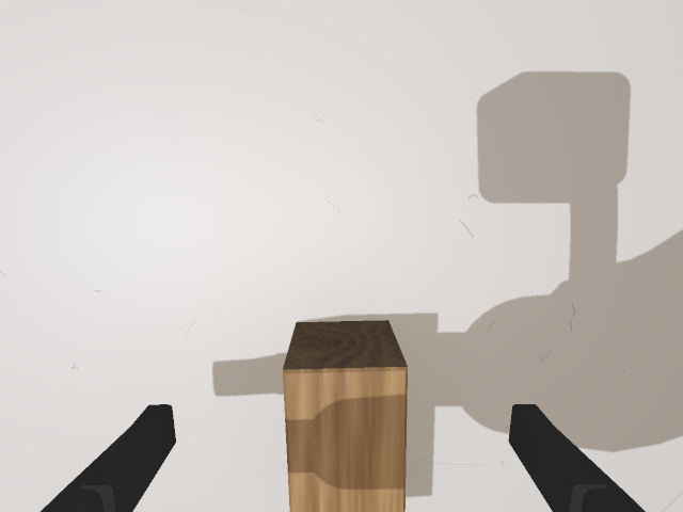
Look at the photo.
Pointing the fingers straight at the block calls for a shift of 0.00 meters to the right and 0.01 meters up.
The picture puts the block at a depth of 0.10 meters.
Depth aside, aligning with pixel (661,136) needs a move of 0.11 meters to the right and 0.09 meters up.
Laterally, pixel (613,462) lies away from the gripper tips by 0.11 meters to the right.
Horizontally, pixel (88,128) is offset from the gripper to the left.
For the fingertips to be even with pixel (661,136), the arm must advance 0.03 meters.
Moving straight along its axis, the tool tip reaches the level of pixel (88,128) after 0.03 meters.
